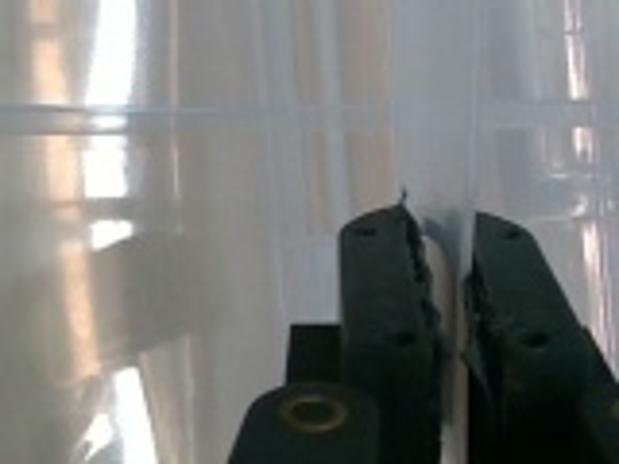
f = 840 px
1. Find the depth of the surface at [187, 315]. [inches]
Maybe 11.0in.
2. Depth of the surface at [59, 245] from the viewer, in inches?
Roughly 10.3in from the viewpoint.
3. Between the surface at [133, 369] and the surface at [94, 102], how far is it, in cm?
Somewhere around 8.5cm.
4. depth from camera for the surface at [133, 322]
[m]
It's about 0.271m away.
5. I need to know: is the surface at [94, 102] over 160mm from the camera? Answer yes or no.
yes
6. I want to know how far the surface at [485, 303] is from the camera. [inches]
Its depth is about 3.5in.
